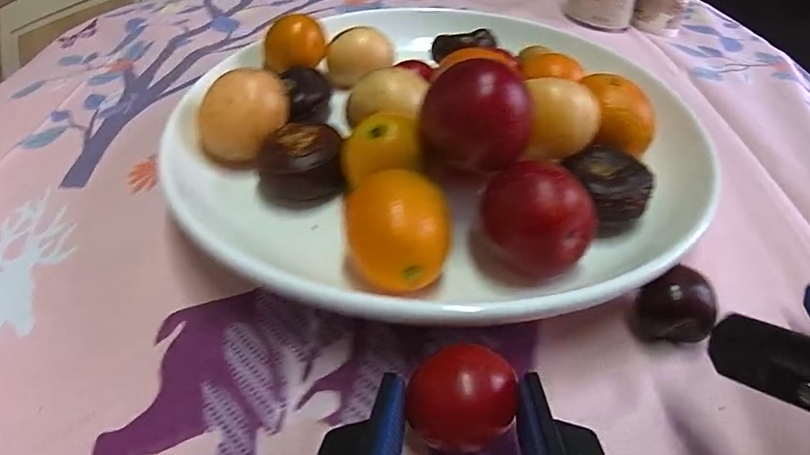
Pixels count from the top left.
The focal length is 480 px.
If the little fruit @ (537, 212) and the orange fruit @ (397, 223) swapped places, would the little fruit @ (537, 212) end up farther right in the picture?
Answer: No
If the robot clears objects from left to right in the image, which does it pick first, the little fruit @ (537, 212) or the orange fruit @ (397, 223)?
Answer: The orange fruit
